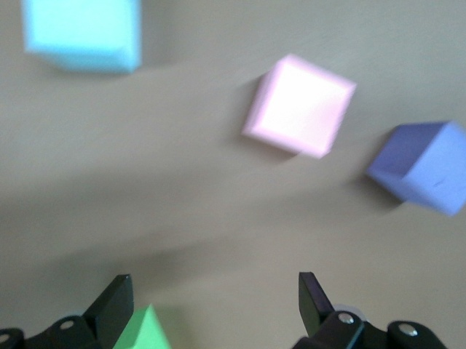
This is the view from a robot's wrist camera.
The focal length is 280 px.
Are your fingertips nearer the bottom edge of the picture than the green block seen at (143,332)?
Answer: No.
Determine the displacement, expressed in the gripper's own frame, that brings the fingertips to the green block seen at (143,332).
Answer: Left: 72 millimetres, then down: 93 millimetres, then forward: 81 millimetres.
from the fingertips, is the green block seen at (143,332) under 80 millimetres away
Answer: No.
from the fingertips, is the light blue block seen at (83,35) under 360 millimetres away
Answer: Yes.
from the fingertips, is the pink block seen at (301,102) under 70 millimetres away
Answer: No.
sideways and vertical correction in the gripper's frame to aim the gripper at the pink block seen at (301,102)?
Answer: Right: 64 millimetres, then up: 110 millimetres.
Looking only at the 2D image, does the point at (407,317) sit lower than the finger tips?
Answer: Yes.
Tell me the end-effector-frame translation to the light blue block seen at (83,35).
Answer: Left: 95 millimetres, then up: 153 millimetres, then forward: 51 millimetres.
